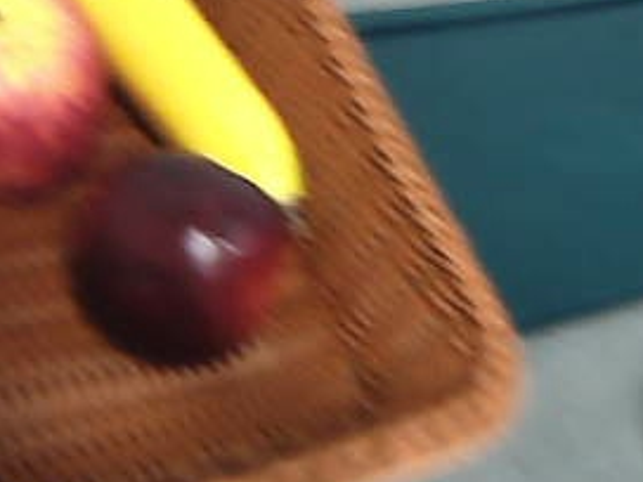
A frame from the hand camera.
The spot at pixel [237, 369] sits 37 centimeters from the camera.
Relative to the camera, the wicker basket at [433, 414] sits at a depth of 32 centimeters.
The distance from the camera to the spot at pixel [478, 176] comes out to 45 centimeters.
